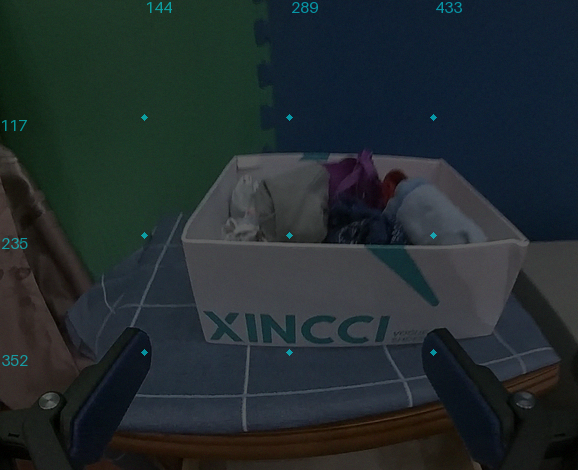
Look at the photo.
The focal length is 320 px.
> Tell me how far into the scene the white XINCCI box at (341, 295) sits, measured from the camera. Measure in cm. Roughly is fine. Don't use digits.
Twenty-five centimetres
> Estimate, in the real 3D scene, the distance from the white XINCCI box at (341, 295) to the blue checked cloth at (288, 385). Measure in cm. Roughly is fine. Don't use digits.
Eight centimetres
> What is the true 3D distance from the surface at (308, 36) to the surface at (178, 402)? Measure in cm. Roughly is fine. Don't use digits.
Fifty-one centimetres
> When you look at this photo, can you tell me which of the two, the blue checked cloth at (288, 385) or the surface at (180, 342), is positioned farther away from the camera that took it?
The surface at (180, 342)
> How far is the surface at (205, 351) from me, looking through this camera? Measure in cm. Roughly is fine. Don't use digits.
Twenty-eight centimetres
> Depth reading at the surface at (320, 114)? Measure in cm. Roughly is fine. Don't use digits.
Fifty-one centimetres
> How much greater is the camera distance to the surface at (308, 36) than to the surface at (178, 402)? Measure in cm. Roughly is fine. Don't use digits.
Twenty-two centimetres
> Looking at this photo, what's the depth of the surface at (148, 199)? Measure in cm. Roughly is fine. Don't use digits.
Fifty-nine centimetres
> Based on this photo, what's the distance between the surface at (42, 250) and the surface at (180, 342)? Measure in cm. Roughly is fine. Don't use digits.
Fifty-six centimetres
